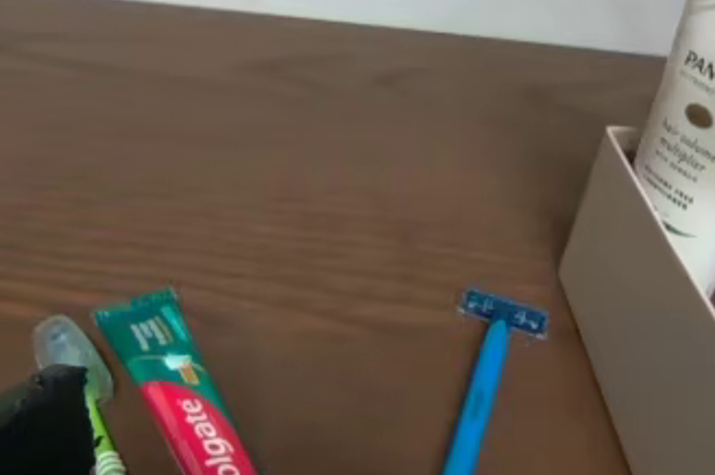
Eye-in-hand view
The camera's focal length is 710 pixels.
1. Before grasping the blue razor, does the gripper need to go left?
no
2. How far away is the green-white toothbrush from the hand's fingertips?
213 millimetres
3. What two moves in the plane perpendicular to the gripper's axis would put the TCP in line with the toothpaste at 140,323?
113 millimetres left, 120 millimetres down
